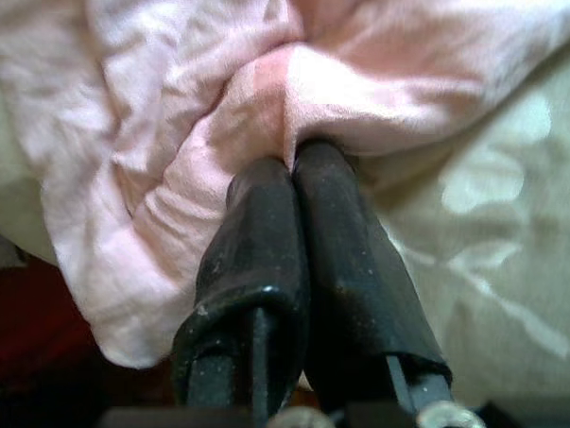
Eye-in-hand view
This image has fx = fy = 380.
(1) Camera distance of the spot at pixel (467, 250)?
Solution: approx. 9.2cm
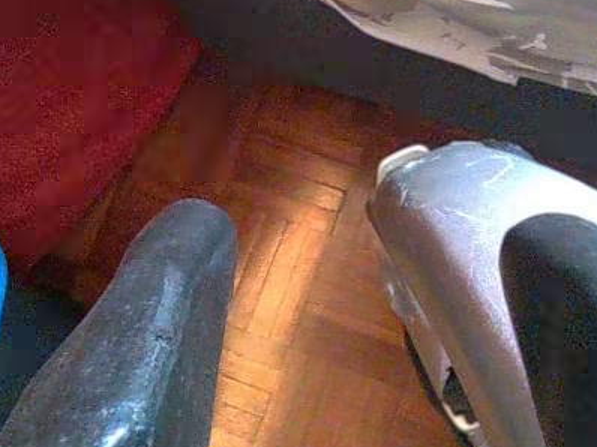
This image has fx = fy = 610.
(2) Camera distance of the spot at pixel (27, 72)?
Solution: approx. 52.7cm
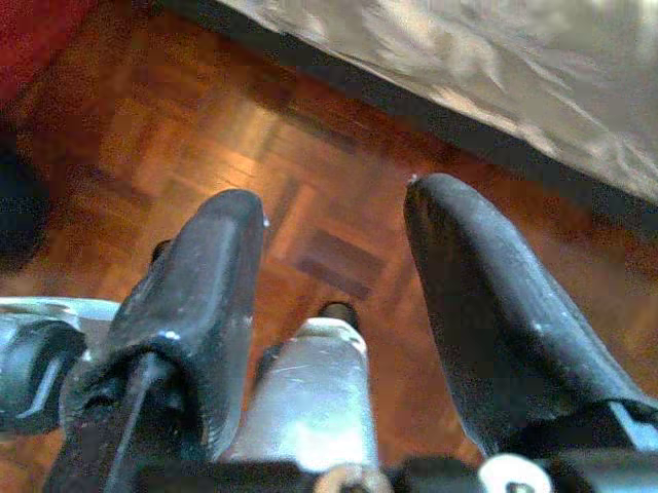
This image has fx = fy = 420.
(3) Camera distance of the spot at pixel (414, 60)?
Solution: approx. 41.3cm
